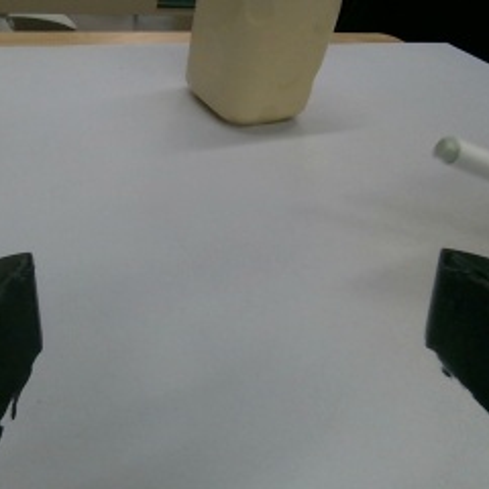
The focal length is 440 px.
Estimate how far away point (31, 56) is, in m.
0.379
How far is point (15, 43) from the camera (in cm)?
44.1
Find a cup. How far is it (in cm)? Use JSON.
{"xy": [259, 56], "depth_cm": 29.3}
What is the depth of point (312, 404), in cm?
17.5
